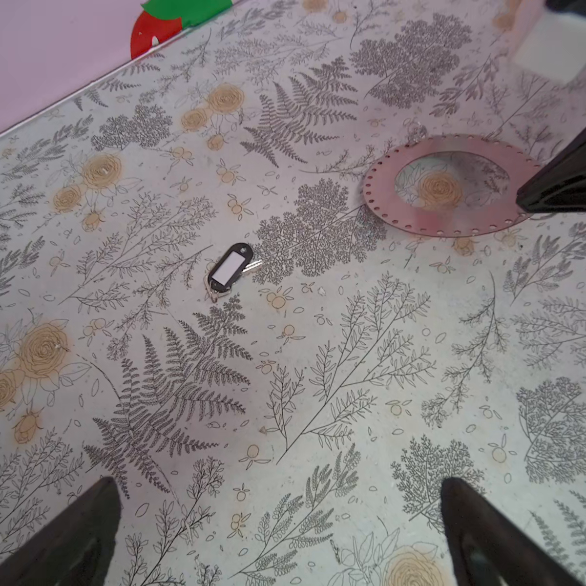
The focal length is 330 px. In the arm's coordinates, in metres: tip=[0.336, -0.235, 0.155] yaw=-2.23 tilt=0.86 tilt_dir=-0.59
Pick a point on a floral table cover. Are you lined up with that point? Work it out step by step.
Floral table cover: pixel (542, 359)
Spot straight below the gripper: (296, 472)
Gap right in the picture ≈ 0.186 m
Gap up in the picture ≈ 0.070 m
Picture right, in the arm's axes = (cos(yaw), sin(yaw)) = (cos(-2.23), sin(-2.23)) = (-0.612, -0.790)
Picture up, in the arm's axes = (-sin(yaw), cos(yaw)) = (0.790, -0.612)
Move = gap right × picture right + gap up × picture up = 0.186 × (-0.612, -0.790) + 0.070 × (0.790, -0.612) = (-0.059, -0.190) m
Target = tip + move = (0.336, -0.235) + (-0.059, -0.190) = (0.277, -0.425) m
Length of the move = √((-0.059)² + (-0.190)²) = 0.199 m
Lined up (within 0.02 m)? 0.199 ≥ 0.02, so no
